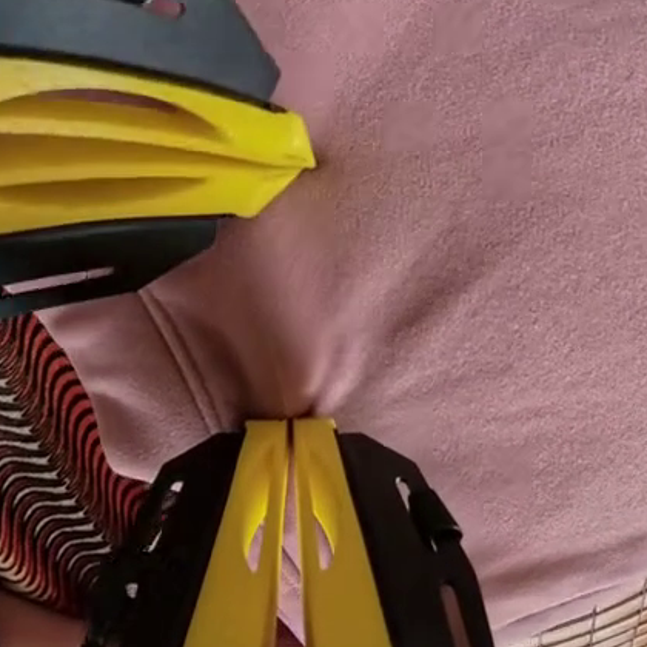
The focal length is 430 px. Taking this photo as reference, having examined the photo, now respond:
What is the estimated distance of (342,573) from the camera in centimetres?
6.7

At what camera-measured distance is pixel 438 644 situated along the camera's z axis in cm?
5.4

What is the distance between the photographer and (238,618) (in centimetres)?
5.8

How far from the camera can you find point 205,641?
53mm

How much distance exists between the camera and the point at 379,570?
0.224 feet

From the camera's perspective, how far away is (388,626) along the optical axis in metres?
0.06

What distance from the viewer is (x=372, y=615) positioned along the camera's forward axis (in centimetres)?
6.0
